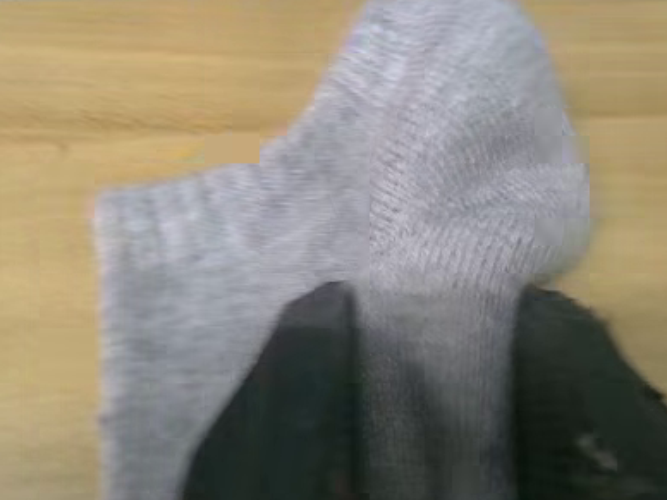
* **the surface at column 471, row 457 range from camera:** 8.4 cm
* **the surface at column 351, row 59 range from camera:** 11.3 cm
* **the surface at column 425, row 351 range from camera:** 8.9 cm
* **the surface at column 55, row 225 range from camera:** 11.8 cm
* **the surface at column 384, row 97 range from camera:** 10.9 cm
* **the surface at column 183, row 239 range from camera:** 10.6 cm
